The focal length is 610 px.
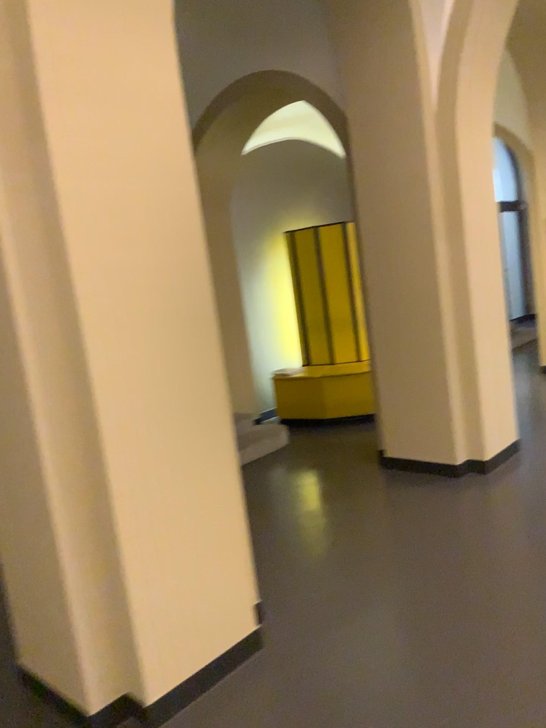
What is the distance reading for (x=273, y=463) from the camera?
487 centimetres

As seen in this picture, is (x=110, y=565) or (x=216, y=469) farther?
(x=216, y=469)

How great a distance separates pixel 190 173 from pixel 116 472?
3.53ft

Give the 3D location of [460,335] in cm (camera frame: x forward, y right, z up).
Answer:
(390, 122, 13)

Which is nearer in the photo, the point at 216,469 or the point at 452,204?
the point at 216,469

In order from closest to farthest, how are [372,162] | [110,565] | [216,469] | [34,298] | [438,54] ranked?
1. [34,298]
2. [110,565]
3. [216,469]
4. [438,54]
5. [372,162]

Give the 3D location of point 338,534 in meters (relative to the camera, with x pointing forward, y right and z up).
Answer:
(3.35, 0.37, -0.99)

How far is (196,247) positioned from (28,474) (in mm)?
1021

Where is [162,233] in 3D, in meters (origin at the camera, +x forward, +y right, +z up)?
(2.10, -0.38, 0.42)

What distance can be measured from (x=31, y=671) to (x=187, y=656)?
2.70 ft

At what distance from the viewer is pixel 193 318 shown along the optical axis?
2.20 m

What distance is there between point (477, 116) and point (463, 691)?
3.19 meters

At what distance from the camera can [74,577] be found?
2.01 meters

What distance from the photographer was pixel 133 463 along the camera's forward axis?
2008mm

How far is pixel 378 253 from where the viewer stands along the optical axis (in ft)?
13.4

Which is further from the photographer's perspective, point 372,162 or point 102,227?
point 372,162

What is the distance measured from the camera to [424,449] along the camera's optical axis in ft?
13.6

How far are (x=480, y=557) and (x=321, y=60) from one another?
3.50m

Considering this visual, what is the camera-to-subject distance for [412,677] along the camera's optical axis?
212 cm

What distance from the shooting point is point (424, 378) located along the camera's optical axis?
403 cm

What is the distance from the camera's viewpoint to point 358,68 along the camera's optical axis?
155 inches

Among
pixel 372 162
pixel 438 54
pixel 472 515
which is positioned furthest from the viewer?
pixel 372 162

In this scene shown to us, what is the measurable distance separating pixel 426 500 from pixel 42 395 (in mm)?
2494
